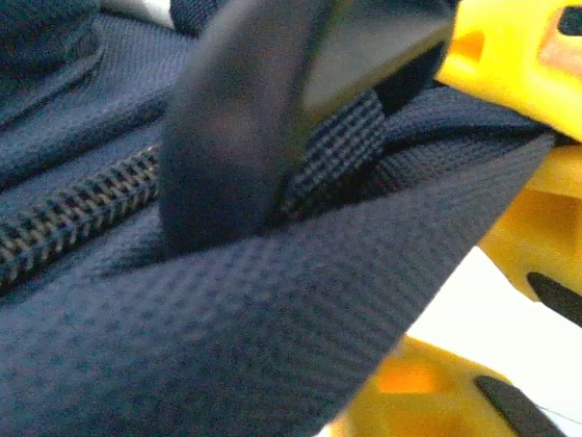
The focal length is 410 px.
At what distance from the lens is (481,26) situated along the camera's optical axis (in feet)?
0.172

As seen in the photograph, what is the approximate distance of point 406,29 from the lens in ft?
0.161

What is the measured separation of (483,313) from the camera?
0.270 m

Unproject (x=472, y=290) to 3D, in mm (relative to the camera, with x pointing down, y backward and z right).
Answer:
(49, -276, 122)

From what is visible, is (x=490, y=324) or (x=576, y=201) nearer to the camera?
(x=576, y=201)

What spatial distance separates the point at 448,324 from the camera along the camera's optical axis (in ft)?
0.835

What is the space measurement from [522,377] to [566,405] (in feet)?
0.103

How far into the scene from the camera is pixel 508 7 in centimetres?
4.9

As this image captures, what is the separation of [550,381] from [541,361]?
0.012 metres

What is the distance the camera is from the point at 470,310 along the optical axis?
0.267 metres

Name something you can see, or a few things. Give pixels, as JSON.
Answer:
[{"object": "black strap", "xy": [229, 113]}, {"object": "zip", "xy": [52, 223]}]

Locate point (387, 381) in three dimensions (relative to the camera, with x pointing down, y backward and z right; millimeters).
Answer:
(29, -73, 17)

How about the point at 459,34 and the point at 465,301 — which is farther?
the point at 465,301

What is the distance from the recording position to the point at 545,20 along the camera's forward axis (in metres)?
0.046

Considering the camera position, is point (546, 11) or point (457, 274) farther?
point (457, 274)

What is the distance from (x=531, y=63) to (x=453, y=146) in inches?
0.53

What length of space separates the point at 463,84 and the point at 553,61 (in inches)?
0.44

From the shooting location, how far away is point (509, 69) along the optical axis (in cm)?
5.1
